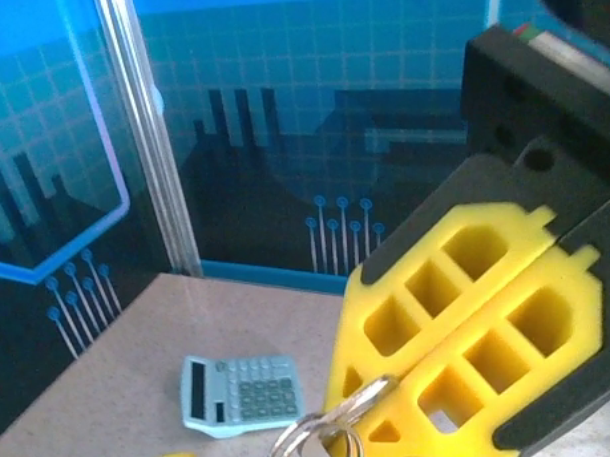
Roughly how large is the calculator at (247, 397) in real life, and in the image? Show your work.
Physical size ≈ 14.3 cm
Endpoints: (181, 397), (301, 397)
Apparent size = 301 - 181 = 120 px
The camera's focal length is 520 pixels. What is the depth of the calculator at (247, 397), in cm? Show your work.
Distance from the camera = focal length * physical size / apparent size = 520 * 14.3 / 120 = 62.0 cm
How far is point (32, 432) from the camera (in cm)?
65.5
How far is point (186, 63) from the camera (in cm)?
74.3
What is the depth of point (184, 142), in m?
0.83
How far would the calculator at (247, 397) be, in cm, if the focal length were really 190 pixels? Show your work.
Distance from the camera = focal length * physical size / apparent size = 190 * 14.3 / 120 = 22.6 cm
